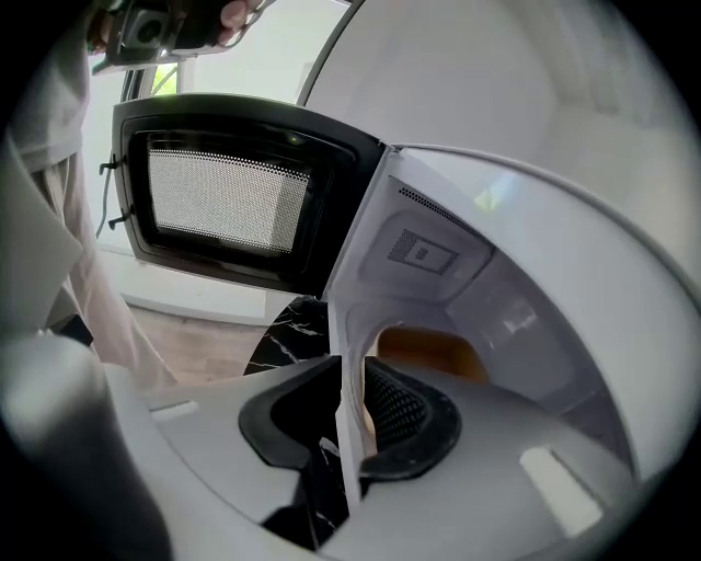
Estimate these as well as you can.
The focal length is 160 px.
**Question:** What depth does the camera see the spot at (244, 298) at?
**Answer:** about 74.8 centimeters

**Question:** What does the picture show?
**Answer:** A gripper's black-tipped jaws are in front of an open white microwave with a brown object inside, while a person stands at the left.

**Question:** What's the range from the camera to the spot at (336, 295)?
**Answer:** about 25.2 centimeters

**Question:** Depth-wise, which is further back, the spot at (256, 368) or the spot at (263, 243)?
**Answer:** the spot at (263, 243)

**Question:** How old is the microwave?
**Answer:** Can't tell from the photo

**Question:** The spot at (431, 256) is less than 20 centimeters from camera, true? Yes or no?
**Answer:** no

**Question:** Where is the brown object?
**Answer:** Inside the microwave

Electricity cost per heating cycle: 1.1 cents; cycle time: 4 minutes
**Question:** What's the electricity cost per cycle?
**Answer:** 1.1 cents

